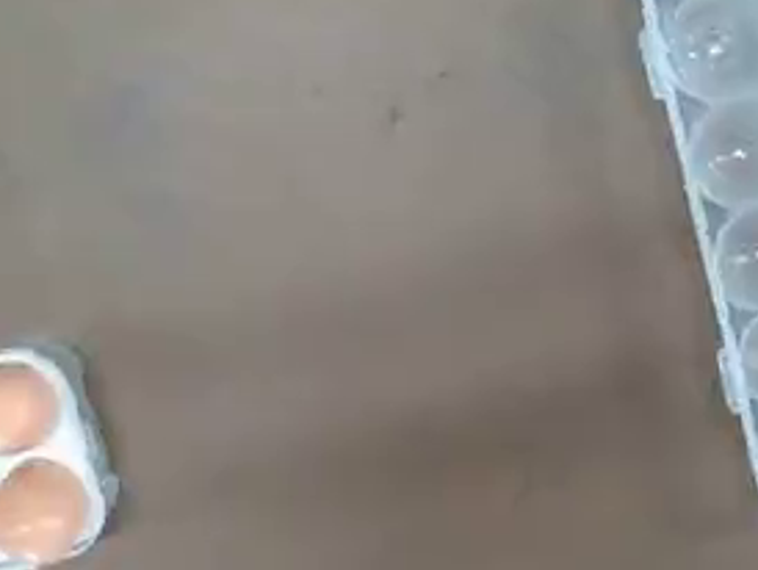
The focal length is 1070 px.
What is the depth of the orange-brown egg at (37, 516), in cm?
47.2
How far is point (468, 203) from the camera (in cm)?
49.6
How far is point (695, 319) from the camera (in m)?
0.51
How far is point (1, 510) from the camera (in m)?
0.48
